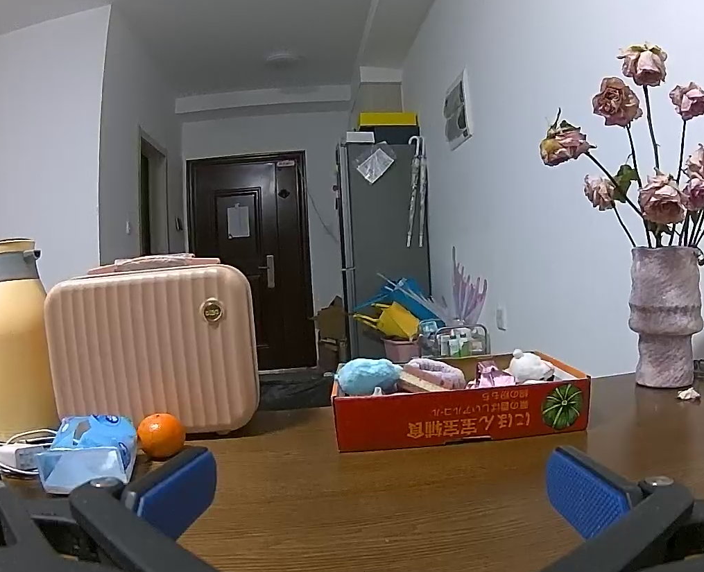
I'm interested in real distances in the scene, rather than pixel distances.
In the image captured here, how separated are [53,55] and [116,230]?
123.4 cm

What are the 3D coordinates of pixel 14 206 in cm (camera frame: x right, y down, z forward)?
(-202.6, -50.7, 261.3)

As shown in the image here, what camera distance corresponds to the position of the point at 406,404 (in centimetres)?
60.2

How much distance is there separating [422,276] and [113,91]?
2.354m

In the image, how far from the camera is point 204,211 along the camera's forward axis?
4.948 metres

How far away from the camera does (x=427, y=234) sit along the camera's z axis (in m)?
3.361

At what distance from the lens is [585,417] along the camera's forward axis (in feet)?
1.974

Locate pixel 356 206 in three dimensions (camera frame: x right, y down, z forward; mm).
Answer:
(28, -508, 3314)

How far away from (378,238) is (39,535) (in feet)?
10.801

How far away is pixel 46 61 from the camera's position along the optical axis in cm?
261.2

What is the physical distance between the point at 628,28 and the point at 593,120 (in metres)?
0.306

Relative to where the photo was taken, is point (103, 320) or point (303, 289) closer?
point (103, 320)

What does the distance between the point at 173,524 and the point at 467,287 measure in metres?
2.575

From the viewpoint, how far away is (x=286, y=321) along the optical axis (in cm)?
506.8

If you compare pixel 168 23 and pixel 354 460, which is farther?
pixel 168 23

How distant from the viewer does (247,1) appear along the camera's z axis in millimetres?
2957

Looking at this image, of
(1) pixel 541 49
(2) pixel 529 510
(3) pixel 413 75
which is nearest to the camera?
(2) pixel 529 510

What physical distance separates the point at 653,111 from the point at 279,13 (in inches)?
113.15

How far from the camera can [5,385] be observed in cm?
64.7

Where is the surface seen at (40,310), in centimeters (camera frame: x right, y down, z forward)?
(-47.4, 2.8, 68.6)

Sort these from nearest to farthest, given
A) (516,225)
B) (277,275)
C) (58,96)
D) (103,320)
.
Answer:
(103,320)
(516,225)
(58,96)
(277,275)

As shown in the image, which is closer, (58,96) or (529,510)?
(529,510)

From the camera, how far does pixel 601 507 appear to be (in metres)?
0.099
